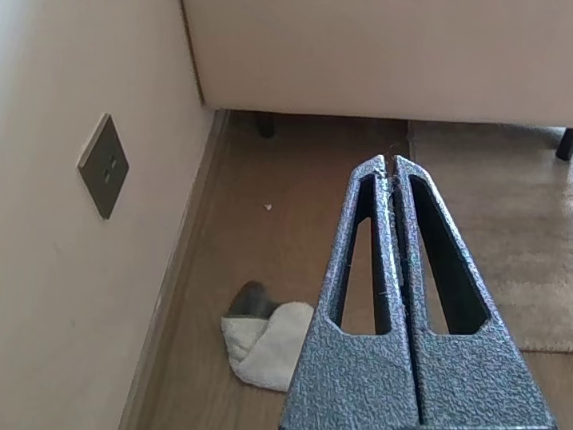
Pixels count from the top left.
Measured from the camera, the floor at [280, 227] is 99.6 centimeters away.
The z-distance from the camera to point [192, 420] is 77.7 centimeters.
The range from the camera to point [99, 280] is 60.9 centimeters.
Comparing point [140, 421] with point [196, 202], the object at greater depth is point [196, 202].
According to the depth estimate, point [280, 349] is 81.2 centimeters from the camera.
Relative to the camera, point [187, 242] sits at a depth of 92.2 centimeters.
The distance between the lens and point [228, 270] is 94.0 centimeters.
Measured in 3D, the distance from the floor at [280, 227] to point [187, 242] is 17.7 centimeters.
